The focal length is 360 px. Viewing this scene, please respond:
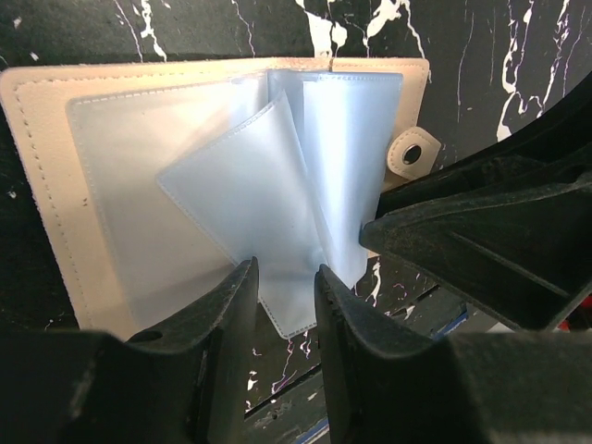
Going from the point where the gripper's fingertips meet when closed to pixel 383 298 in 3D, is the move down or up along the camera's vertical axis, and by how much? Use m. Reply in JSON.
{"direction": "down", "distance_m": 0.030}

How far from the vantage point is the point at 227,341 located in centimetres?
8.0

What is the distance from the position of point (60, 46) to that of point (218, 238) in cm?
7.5

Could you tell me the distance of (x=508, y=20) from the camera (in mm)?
190

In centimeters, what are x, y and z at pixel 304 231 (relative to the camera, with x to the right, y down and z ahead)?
(0.6, 0.3, 14.9)

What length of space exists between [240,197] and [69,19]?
2.75 inches

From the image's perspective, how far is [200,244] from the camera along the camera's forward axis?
133mm

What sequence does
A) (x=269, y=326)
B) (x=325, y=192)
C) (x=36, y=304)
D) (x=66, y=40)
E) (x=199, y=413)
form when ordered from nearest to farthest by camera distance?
1. (x=199, y=413)
2. (x=66, y=40)
3. (x=36, y=304)
4. (x=325, y=192)
5. (x=269, y=326)

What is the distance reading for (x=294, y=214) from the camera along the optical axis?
14.3 centimetres

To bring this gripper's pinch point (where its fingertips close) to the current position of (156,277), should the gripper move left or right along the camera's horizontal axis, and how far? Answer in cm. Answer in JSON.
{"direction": "left", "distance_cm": 4.6}

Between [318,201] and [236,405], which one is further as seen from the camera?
[318,201]

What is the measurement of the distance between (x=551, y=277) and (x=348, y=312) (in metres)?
0.094

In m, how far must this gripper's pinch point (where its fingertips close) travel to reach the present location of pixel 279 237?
0.014

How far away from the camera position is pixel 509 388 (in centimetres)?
3.1

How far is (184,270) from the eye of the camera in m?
0.135

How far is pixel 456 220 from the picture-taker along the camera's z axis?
0.465ft

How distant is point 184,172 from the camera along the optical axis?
0.391 ft

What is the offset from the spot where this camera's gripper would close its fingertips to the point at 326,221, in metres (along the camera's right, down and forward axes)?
(0.018, -0.020, 0.004)

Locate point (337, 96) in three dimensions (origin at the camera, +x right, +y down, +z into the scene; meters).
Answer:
(0.017, -0.046, 0.131)

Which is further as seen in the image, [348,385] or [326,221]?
[326,221]

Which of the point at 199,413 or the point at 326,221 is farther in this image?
the point at 326,221

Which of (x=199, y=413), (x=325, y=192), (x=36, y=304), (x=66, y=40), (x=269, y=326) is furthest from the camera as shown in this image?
(x=269, y=326)

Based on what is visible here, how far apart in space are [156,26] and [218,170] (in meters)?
0.046

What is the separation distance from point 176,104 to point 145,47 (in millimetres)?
17

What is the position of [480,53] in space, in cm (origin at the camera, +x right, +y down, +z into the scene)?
(10.0, -9.0, 18.8)

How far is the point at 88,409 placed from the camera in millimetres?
33

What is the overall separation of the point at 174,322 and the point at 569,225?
5.29 inches
